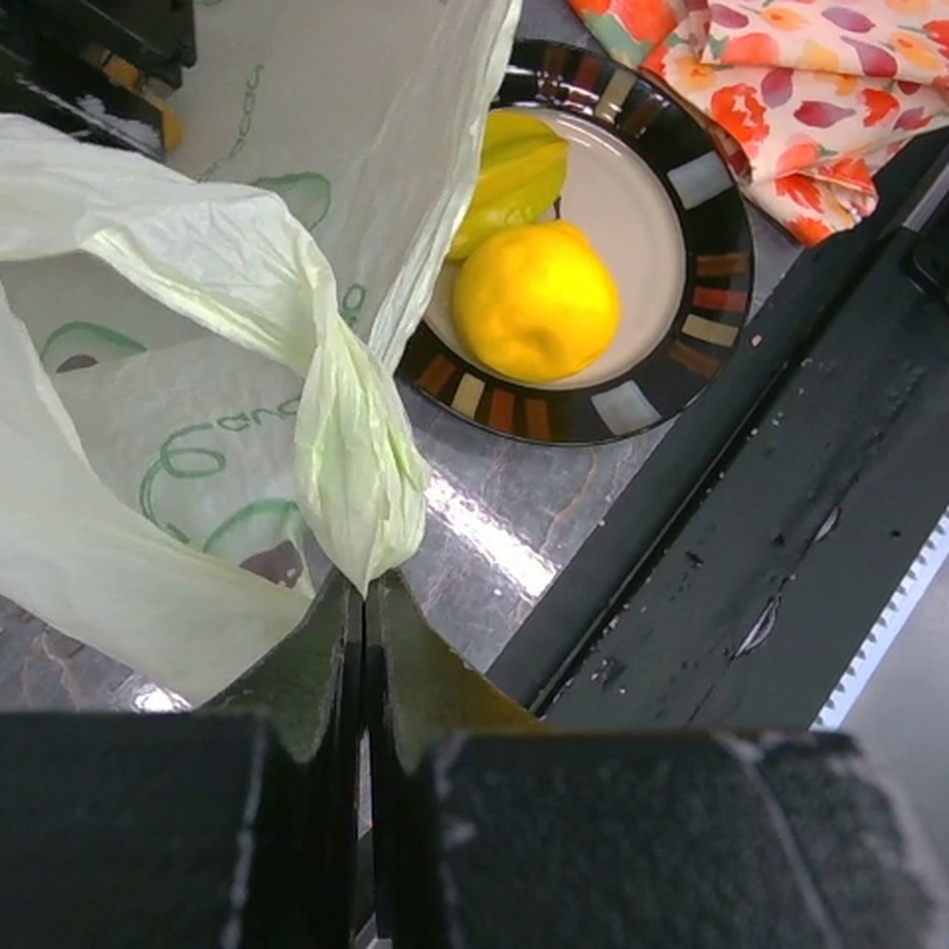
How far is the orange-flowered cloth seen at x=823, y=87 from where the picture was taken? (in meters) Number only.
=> 0.423
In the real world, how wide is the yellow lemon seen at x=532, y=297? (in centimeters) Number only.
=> 7.0
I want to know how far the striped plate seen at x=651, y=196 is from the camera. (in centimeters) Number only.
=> 42.0
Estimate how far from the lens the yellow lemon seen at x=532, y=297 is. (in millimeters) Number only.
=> 339
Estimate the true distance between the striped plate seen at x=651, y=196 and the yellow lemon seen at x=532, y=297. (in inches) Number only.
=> 5.4
